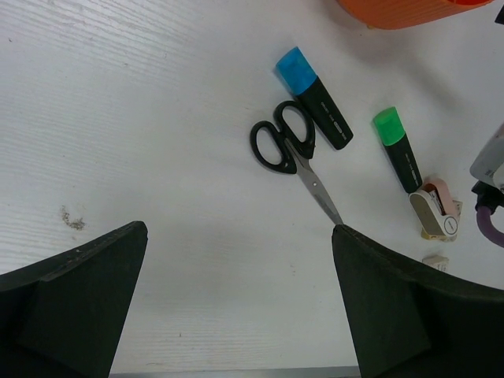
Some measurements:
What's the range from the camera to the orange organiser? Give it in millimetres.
245 millimetres.
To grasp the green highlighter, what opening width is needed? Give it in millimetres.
25 millimetres.
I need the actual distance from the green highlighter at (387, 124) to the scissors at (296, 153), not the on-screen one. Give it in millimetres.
104 millimetres.
